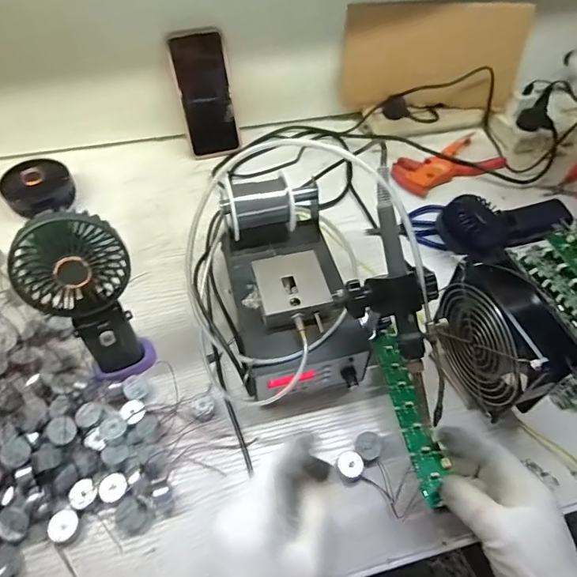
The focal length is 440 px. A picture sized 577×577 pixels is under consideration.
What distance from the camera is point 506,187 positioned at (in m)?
0.619

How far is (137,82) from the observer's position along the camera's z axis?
60.4 cm

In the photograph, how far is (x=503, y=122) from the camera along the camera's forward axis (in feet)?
2.268

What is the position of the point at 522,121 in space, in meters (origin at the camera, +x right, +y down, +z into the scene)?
(0.359, -0.256, 0.678)

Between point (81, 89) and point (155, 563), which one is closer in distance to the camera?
point (155, 563)

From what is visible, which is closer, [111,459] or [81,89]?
[111,459]

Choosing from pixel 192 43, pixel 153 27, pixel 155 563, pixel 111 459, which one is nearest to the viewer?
pixel 155 563

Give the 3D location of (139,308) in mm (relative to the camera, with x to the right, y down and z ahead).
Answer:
(-170, 23, 506)

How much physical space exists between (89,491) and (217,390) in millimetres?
136

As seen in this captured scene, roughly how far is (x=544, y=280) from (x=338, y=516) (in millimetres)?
335

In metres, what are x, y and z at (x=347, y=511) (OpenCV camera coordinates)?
(0.050, 0.190, 0.377)

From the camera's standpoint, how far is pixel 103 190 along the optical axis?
61.4 centimetres

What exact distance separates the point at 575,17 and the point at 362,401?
80.3 cm

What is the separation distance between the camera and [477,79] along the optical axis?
67.1cm

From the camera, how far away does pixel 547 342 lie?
1.161ft

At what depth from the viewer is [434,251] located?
0.570 meters

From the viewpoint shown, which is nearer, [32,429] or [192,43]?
[32,429]

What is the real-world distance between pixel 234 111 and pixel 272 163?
9.6cm

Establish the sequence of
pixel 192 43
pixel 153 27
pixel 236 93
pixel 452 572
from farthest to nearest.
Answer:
pixel 192 43
pixel 236 93
pixel 153 27
pixel 452 572

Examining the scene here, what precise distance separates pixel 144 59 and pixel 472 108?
500 mm

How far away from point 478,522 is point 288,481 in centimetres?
15.4

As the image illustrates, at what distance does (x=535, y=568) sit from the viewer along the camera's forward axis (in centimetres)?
30.7

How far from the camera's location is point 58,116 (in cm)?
61.1
